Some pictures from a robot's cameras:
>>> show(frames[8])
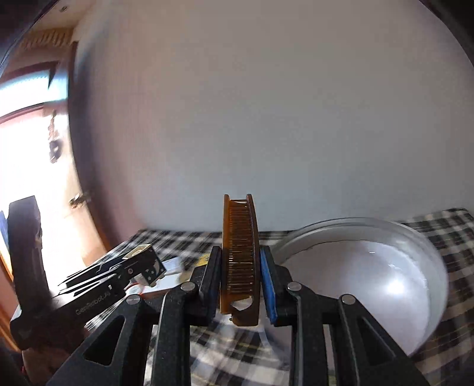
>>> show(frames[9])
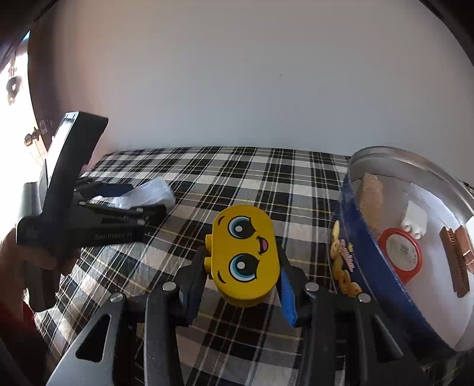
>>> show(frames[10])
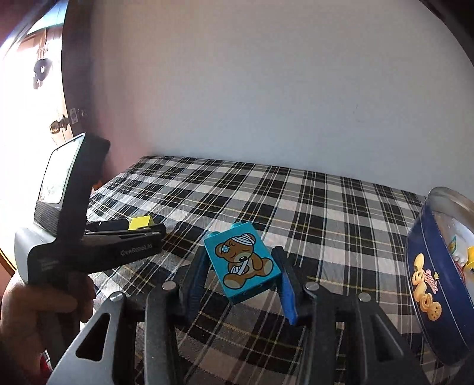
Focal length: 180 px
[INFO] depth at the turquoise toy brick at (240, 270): 8.9 centimeters.
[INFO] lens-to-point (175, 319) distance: 6.3 centimeters.
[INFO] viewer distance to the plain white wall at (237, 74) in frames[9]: 25.4 centimeters.
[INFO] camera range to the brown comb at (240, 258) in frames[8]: 11.0 centimeters.
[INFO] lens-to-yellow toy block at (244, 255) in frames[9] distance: 9.8 centimeters.
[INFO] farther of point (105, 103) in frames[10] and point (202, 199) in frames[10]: Point (105, 103) in frames[10].
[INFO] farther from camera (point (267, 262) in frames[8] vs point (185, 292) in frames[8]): Point (267, 262) in frames[8].
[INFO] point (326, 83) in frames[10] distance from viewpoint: 22.2 centimeters.
